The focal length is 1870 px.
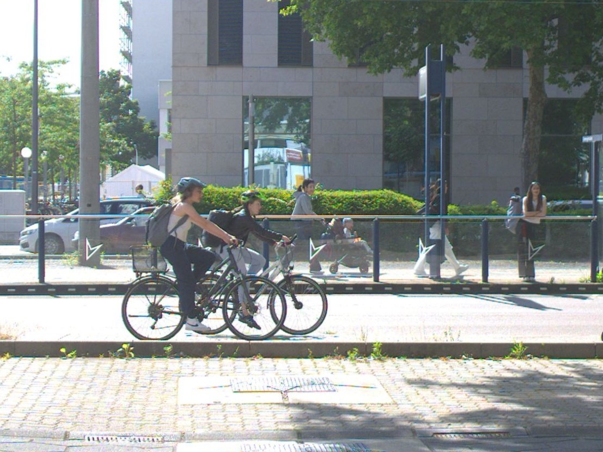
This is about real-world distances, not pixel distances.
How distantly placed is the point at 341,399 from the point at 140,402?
146 centimetres

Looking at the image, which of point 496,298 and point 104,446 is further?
point 496,298

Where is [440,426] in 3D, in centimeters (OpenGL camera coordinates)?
(93, -133, -1253)

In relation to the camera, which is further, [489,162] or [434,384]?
[489,162]

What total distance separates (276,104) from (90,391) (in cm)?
5303

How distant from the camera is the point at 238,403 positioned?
1354 cm

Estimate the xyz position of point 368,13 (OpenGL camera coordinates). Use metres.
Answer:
(1.92, 6.00, -53.14)

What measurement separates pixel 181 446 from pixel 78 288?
17.7m

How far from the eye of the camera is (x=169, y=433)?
12.3m

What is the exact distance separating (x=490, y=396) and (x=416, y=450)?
2.35 m

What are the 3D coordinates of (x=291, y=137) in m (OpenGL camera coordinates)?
(-0.37, 3.14, -66.74)

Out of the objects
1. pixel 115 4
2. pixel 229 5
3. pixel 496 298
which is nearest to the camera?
pixel 496 298

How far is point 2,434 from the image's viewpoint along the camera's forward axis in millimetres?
12039

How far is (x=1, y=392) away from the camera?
13844mm

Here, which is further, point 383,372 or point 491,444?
point 383,372

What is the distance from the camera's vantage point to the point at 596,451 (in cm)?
1139

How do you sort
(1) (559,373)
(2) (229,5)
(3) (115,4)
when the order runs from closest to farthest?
(1) (559,373) < (3) (115,4) < (2) (229,5)

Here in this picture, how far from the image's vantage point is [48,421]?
496 inches

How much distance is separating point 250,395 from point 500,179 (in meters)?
53.6

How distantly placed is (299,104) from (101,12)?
101ft

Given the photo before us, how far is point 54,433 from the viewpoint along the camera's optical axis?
12.1 meters

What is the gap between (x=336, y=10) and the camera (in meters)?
55.5

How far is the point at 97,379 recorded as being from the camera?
48.4 feet
